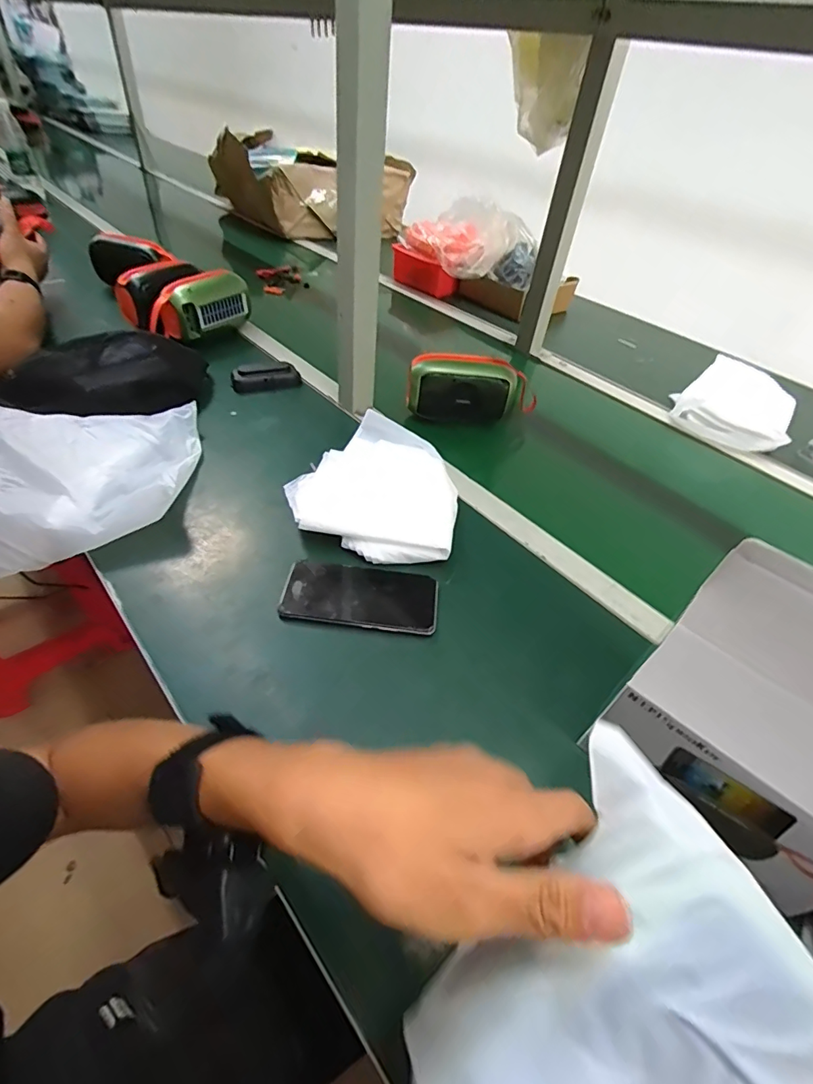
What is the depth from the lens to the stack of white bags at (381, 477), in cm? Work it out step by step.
Edge pixels: (284, 491), (457, 491)
Real span parallel to the image plane ≈ 21.1 cm
Span in pixels = 457 − 284 = 173 px
Focal length ≈ 480 px
Distance from the camera = focal length × real span / span in pixels = 480 × 21.1 / 173 = 58.5 cm
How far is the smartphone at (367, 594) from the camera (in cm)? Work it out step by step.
Edge pixels: (284, 588), (437, 606)
Real span parallel to the image plane ≈ 15.9 cm
Span in pixels = √((437 − 284)² + (606 − 588)²) = 154 px
Distance from the camera = focal length × real span / span in pixels = 480 × 15.9 / 154 = 49.6 cm
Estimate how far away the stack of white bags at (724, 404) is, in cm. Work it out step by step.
Edge pixels: (672, 394), (784, 445)
Real span parallel to the image plane ≈ 22.7 cm
Span in pixels = √((784 − 672)² + (445 − 394)²) = 123 px
Distance from the camera = focal length × real span / span in pixels = 480 × 22.7 / 123 = 88.6 cm
